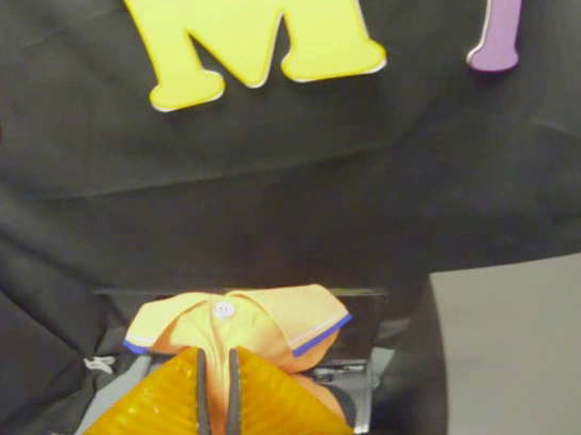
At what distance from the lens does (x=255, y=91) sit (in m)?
0.474

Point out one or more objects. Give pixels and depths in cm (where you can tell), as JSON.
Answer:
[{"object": "grey panel", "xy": [544, 358]}, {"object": "orange polo shirt", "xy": [238, 325], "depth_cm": 14.5}]

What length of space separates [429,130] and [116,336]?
4.086ft

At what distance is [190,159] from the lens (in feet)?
1.836

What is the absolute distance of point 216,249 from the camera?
0.753 m

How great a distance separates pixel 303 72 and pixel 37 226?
2.342ft

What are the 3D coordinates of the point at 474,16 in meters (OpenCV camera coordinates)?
(0.314, -0.349, 0.385)

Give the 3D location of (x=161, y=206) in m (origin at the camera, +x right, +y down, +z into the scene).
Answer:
(-0.251, -0.024, 0.640)

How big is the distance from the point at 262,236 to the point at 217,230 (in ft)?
0.313

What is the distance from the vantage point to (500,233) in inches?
30.38

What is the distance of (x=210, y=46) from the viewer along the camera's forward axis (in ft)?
1.351

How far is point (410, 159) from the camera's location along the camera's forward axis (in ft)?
1.954

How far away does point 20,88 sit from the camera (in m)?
0.418

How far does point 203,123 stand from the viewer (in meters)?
0.510

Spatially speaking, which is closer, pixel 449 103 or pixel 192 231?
pixel 449 103

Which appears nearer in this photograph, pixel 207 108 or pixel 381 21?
pixel 381 21

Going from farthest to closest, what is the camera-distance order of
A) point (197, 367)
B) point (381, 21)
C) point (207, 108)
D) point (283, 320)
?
1. point (207, 108)
2. point (381, 21)
3. point (283, 320)
4. point (197, 367)

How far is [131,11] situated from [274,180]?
0.400m
